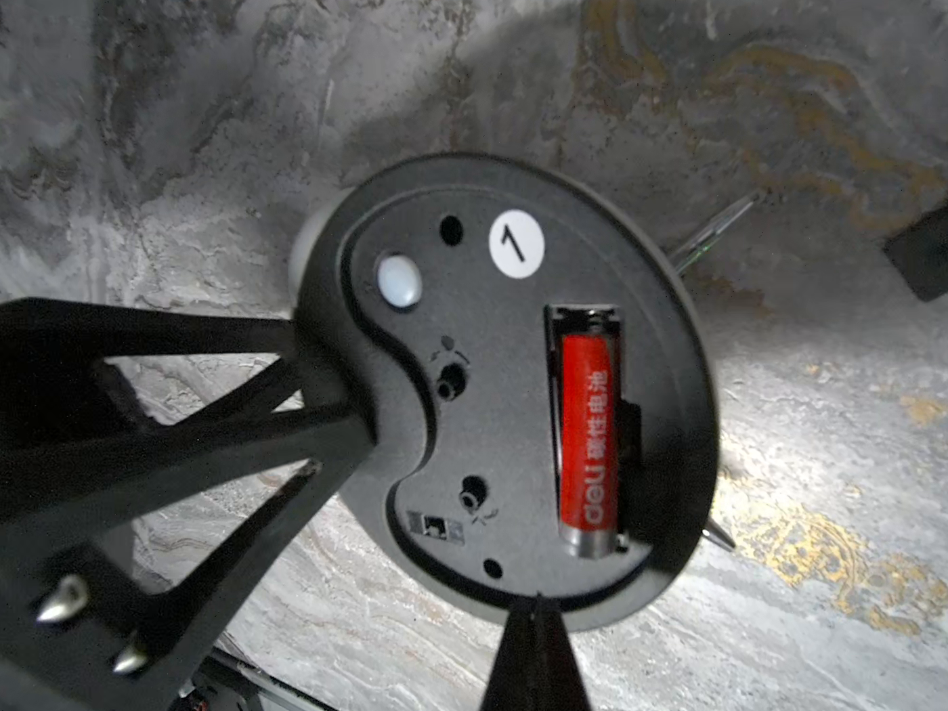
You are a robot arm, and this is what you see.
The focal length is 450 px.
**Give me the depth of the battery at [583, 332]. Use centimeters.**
It's 9.5 cm away.

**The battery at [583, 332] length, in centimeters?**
It measures roughly 5.2 cm.

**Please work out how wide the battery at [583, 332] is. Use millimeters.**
My estimate is 13 mm.

